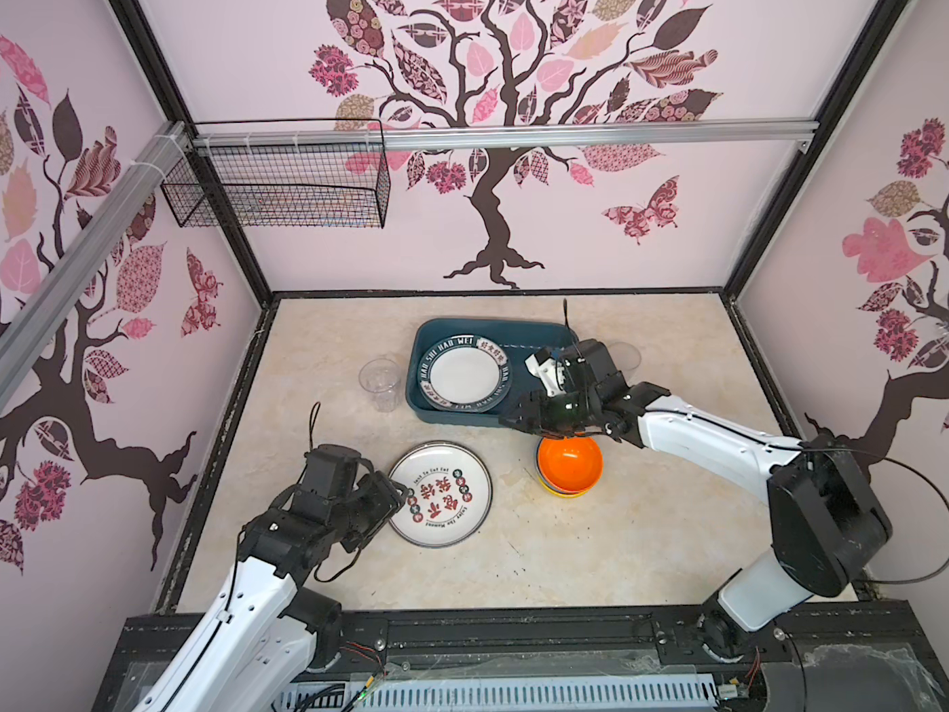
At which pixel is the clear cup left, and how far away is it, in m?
(381, 376), 1.047 m
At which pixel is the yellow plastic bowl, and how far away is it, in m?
(560, 494), 0.849 m
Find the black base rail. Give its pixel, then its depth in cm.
(880, 663), 73.8 cm
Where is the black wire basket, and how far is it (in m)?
(204, 189), 0.996 m
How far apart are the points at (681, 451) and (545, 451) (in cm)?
29.5
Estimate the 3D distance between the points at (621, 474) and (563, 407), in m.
0.28
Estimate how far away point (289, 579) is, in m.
0.52
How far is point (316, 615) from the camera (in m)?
0.66
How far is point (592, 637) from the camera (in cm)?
77.2
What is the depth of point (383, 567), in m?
0.84
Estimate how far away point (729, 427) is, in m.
0.55
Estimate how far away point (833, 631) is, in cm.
77.7
